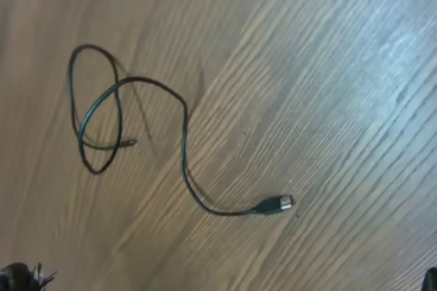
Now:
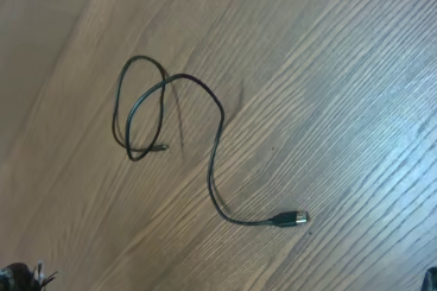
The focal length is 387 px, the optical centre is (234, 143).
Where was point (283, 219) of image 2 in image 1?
[266, 207]
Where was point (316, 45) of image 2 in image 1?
[274, 14]
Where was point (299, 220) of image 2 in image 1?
[284, 206]
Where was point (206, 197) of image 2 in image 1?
[184, 190]
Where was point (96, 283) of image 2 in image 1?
[95, 281]
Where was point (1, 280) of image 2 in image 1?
on the gripper
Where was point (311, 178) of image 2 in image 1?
[290, 161]
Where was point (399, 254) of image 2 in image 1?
[390, 229]
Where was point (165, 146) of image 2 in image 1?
[133, 141]
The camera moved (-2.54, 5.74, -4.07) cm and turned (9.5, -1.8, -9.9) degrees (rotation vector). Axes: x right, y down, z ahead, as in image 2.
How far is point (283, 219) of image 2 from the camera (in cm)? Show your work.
Match in image 1: (266, 207)
Lens distortion: small
Corrected for the turn = (266, 207) rotated by (-9.5, 1.8, 9.9) degrees = (262, 281)
Disparity in y = 281 - 219 = 62 px
Pixels from centre = 281 - 143 = 138 px
Depth = (focal length × move down - pixels from centre × move ahead) / disparity = (387 × 5.74 - 138 × (-4.07)) / 62 = (2221.38 - (-561.66)) / 62 = 2783.04 / 62 = 44.9 cm
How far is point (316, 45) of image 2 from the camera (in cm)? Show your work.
Match in image 1: (274, 14)
Lens distortion: small
Corrected for the turn = (274, 14) rotated by (-9.5, 1.8, 9.9) degrees = (300, 91)
Disparity in y = 91 - 45 = 46 px
Pixels from centre = 91 - 143 = -52 px
Depth = (focal length × move down - pixels from centre × move ahead) / disparity = (387 × 5.74 - (-52) × (-4.07)) / 46 = (2221.38 - 211.64) / 46 = 2009.74 / 46 = 43.7 cm
